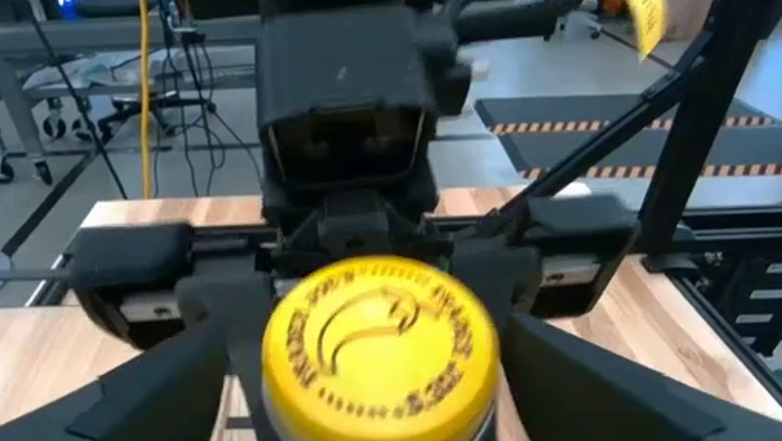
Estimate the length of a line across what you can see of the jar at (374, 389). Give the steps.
True size ≈ 4.5 cm
Edges: (262, 389), (494, 389)
Size in the image = 494 − 262 = 232 px
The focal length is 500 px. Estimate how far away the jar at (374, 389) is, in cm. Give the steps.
Depth = focal length × true size / size in the image = 500 × 4.5 / 232 = 9.7 cm
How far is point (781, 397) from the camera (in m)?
0.451
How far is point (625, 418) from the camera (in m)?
0.070
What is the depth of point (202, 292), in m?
0.151
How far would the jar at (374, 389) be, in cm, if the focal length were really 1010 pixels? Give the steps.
Depth = focal length × true size / size in the image = 1010 × 4.5 / 232 = 19.6 cm
